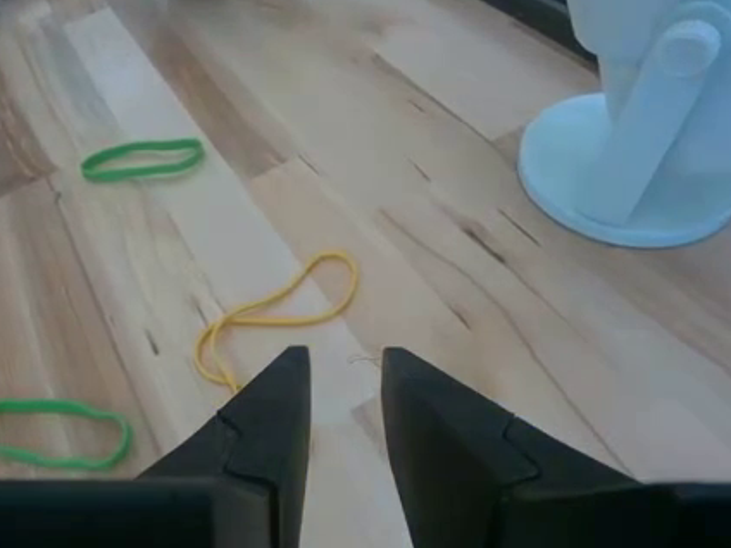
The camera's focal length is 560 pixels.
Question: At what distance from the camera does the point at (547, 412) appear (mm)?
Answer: Roughly 232 mm.

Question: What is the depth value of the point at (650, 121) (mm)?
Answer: Roughly 220 mm.

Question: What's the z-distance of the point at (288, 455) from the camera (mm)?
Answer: Roughly 67 mm.

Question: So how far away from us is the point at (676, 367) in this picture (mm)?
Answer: Roughly 242 mm.

